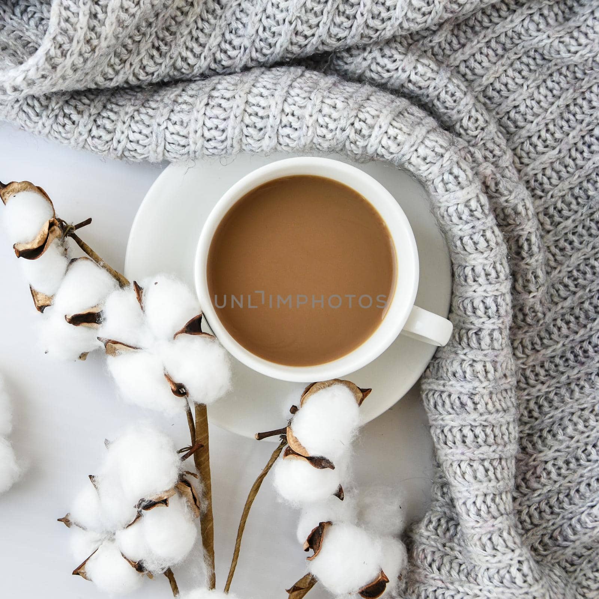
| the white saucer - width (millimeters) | 152 |
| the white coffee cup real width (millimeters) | 95 |
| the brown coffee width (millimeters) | 83 |
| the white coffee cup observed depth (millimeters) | 371 |
